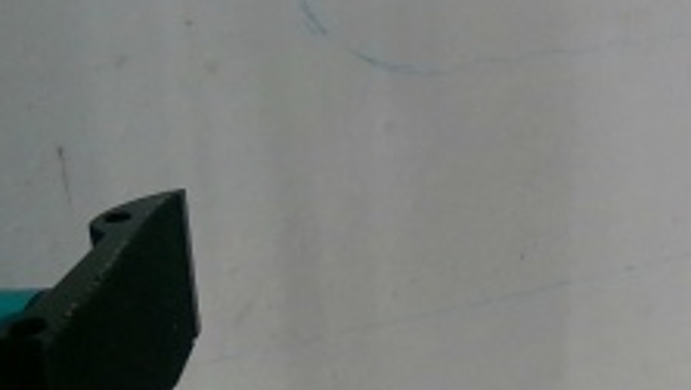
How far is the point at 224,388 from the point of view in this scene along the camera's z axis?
0.195m

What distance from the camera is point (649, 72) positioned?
19.9 centimetres

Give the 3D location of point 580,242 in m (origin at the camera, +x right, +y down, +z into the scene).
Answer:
(0.074, 0.015, 0.208)

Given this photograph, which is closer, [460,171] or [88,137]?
[88,137]

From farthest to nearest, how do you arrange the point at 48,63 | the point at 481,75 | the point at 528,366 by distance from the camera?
the point at 528,366
the point at 481,75
the point at 48,63

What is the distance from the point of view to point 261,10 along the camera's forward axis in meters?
0.174

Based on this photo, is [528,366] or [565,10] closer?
[565,10]

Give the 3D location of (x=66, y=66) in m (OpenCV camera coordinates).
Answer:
(-0.068, -0.032, 0.168)

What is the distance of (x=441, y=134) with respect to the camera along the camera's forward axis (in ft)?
0.626

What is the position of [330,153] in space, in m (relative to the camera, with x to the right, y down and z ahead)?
(-0.004, -0.012, 0.186)

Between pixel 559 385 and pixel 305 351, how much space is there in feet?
0.284

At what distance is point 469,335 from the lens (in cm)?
20.8

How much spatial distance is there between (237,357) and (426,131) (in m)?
0.084

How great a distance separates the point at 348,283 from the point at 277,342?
0.026m

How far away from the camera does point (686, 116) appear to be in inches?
8.08

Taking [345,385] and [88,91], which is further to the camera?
[345,385]

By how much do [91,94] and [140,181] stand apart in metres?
0.025

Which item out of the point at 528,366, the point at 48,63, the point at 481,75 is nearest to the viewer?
the point at 48,63

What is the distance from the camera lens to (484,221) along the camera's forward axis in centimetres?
20.0

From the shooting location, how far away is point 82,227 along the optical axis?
177mm

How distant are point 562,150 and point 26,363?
16.7 centimetres

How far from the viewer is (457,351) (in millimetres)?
208

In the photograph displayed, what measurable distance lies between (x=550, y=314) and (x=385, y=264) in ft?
0.191
